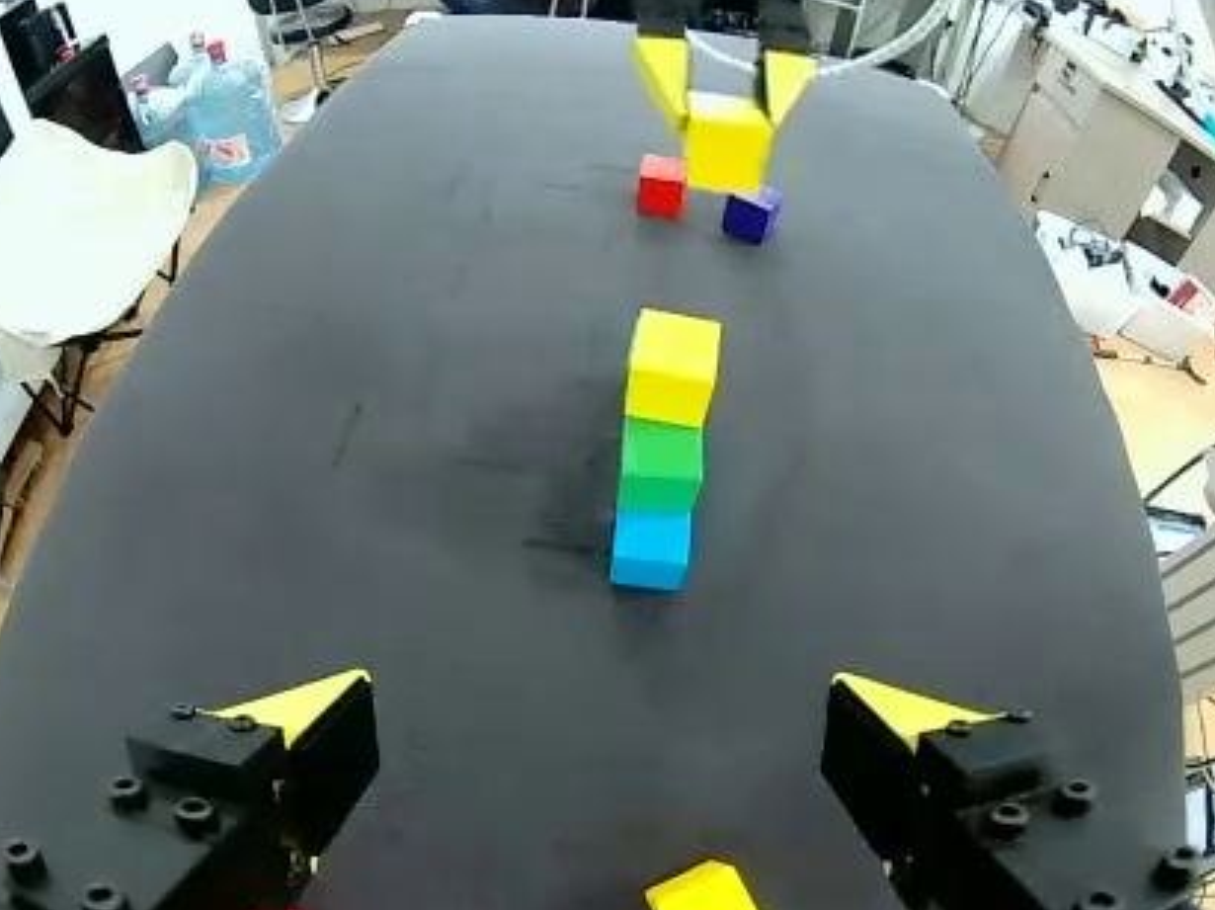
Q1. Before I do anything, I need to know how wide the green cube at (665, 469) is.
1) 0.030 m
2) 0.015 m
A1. 1

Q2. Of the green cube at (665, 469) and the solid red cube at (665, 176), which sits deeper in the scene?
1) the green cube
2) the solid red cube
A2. 2

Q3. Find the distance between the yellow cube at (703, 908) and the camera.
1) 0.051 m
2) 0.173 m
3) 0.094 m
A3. 2

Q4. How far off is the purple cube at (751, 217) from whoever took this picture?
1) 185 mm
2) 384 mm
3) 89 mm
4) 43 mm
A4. 2

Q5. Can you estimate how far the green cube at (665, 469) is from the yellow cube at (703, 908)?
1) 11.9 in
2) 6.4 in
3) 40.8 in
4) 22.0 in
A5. 2

